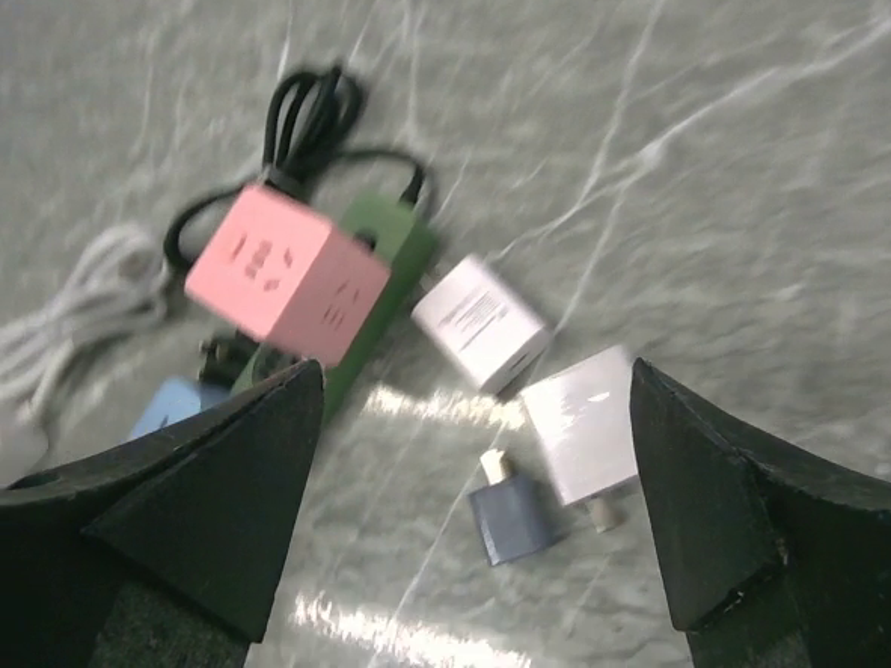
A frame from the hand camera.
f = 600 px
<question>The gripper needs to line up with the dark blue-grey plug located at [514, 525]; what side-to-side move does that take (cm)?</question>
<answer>Right by 1.5 cm</answer>
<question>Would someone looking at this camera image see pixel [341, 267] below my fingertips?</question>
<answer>No</answer>
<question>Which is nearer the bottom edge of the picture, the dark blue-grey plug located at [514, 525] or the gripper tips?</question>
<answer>The dark blue-grey plug located at [514, 525]</answer>
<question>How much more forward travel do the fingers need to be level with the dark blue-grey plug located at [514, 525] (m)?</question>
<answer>0.010 m</answer>
